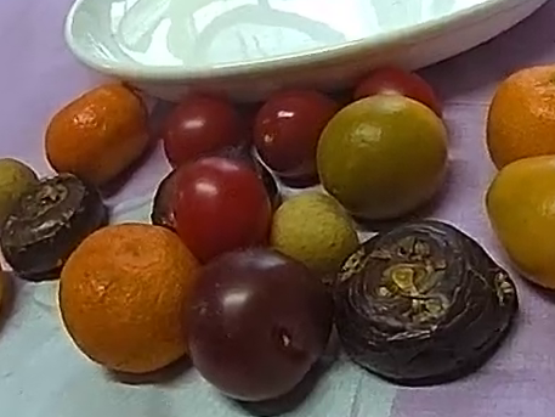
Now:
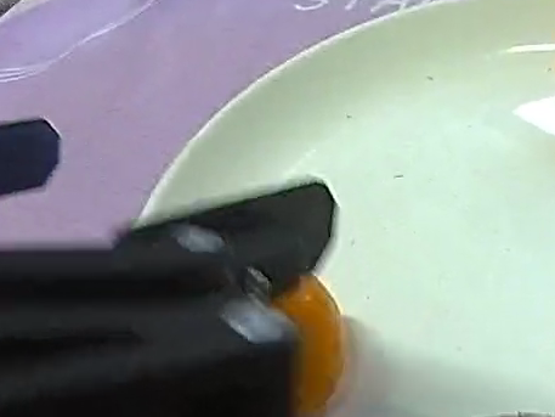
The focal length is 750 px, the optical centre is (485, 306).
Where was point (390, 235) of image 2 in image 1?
[226, 7]
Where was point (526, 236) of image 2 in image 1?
out of view
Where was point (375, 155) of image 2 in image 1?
out of view
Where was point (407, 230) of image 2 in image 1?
[237, 3]
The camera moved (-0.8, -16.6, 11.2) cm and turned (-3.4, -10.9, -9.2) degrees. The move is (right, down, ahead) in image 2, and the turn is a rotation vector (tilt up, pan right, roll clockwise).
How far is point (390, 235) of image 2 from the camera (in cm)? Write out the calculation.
Match in image 1: (226, 7)
Lens distortion: too large to triangulate
Estimated depth ≈ 24.3 cm
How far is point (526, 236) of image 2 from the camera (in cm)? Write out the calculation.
Match in image 1: out of view, so can't triangulate
Estimated depth ≈ 23.5 cm
